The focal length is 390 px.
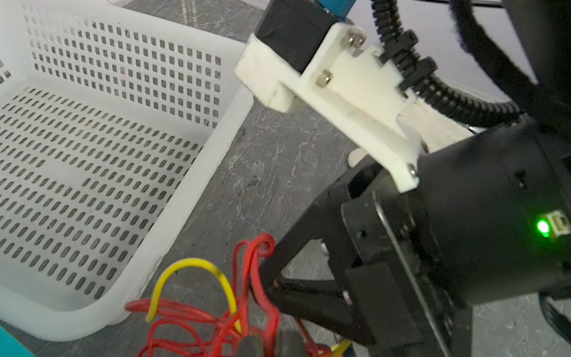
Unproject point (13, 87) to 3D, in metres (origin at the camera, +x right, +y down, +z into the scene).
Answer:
(-0.325, -0.102, 0.442)

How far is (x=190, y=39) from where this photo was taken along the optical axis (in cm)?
36.4

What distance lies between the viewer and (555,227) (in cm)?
12.8

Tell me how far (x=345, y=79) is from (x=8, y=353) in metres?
0.202

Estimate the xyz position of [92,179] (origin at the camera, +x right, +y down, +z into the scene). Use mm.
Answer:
(-190, -1, 380)

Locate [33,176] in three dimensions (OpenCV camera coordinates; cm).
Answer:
(-25.0, -0.3, 37.8)

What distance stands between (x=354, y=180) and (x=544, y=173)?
2.50 inches

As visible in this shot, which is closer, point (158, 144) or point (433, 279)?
point (433, 279)

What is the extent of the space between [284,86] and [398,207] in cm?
6.6

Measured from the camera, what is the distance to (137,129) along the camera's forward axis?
1.384ft

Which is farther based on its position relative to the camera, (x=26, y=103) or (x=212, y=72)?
(x=26, y=103)

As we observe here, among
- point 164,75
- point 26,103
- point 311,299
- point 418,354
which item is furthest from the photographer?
point 26,103

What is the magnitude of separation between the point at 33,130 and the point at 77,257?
0.169 m

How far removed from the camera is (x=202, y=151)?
279 mm

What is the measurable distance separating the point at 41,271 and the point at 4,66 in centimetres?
25.6

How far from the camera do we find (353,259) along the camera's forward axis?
5.96 inches

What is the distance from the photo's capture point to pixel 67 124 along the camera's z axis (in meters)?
0.419

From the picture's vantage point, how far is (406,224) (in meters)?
0.145

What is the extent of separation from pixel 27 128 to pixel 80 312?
0.291 meters

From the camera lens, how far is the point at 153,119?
16.78 inches

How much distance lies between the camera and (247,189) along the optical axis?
39.6 centimetres

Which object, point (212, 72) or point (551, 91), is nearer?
point (551, 91)

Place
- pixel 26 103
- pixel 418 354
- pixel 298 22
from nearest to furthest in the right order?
pixel 418 354, pixel 298 22, pixel 26 103
